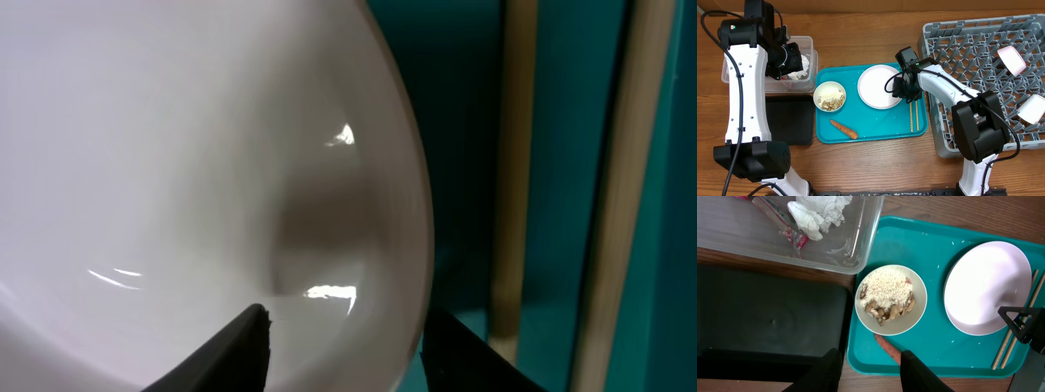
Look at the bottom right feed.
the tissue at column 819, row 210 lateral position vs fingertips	Left 0.073 m.
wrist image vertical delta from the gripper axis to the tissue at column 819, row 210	Up 0.070 m.
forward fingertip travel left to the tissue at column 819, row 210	0.202 m.
